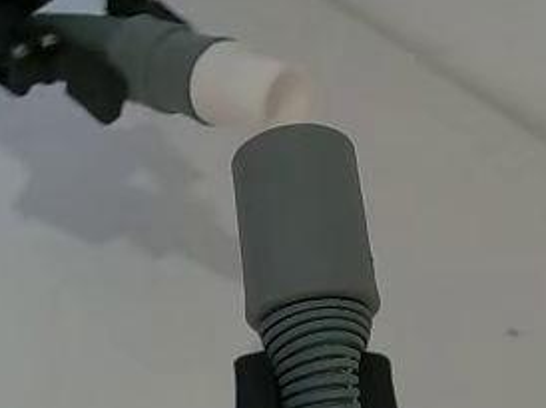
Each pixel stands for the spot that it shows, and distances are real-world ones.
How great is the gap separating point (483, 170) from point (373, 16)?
167mm

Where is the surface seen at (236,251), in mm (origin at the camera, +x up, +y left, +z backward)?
(-25, 18, -394)

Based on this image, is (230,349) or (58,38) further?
(230,349)

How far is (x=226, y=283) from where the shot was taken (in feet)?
1.234

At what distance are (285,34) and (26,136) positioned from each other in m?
0.207

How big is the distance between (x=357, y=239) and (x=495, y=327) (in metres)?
0.222

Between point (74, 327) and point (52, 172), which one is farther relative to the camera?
point (52, 172)

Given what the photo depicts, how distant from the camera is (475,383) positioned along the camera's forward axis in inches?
13.32

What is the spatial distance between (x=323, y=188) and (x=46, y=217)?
26.6 cm

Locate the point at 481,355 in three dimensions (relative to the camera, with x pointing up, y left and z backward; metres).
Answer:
(-0.069, -0.095, -0.351)

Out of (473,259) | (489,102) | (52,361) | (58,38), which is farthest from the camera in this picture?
(489,102)

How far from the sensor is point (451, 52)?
52.3 cm

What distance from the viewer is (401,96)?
0.516m

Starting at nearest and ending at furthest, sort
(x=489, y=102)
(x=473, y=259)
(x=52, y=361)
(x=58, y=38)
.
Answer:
(x=58, y=38) < (x=52, y=361) < (x=473, y=259) < (x=489, y=102)

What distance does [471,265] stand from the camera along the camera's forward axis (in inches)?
15.62

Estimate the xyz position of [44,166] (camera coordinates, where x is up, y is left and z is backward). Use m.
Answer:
(0.020, 0.125, -0.436)

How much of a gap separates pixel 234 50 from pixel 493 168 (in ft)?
0.908

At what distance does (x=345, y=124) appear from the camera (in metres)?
0.488

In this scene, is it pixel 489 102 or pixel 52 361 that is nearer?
pixel 52 361

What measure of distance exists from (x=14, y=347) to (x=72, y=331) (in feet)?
0.084

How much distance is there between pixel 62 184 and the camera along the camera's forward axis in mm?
425

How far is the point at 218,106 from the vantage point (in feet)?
0.728

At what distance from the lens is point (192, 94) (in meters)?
0.225
